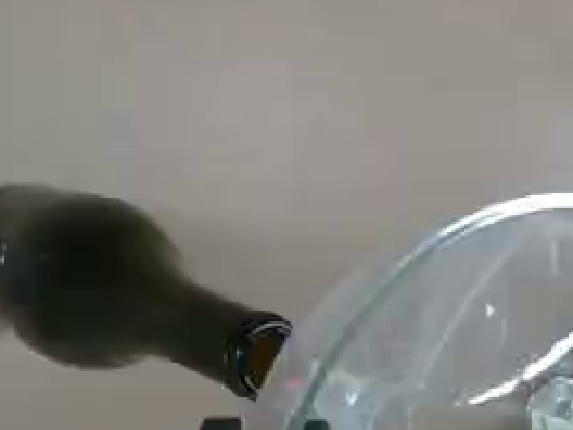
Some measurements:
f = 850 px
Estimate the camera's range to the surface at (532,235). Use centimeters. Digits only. 17.6
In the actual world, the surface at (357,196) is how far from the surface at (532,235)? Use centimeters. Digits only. 47.6
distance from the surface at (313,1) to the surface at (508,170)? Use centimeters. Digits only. 24.3
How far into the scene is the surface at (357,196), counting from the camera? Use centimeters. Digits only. 65.1
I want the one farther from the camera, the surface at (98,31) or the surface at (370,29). surface at (370,29)
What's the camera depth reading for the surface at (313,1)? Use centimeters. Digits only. 61.9
